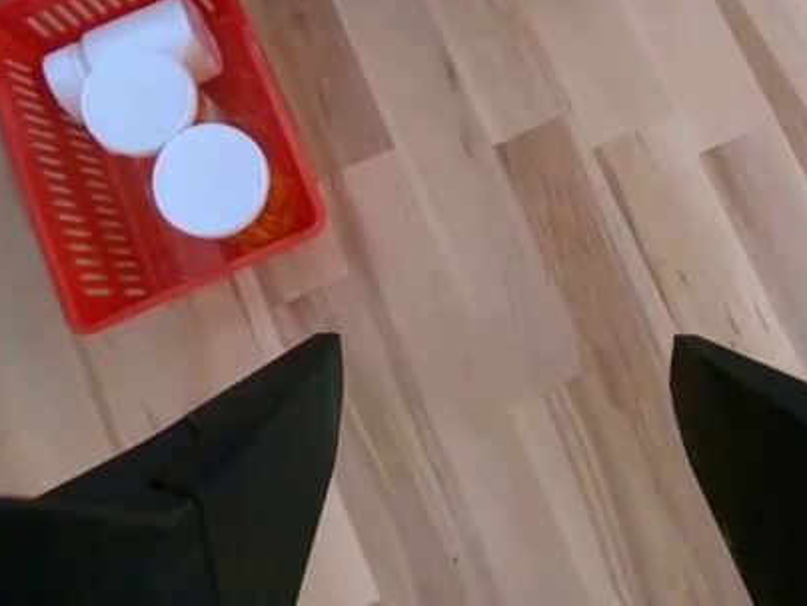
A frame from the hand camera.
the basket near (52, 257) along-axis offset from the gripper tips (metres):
0.147
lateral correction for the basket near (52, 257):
left
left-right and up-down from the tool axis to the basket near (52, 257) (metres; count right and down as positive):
(-0.173, 0.040)
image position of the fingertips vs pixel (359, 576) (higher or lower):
higher
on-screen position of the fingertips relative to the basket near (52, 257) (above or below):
below
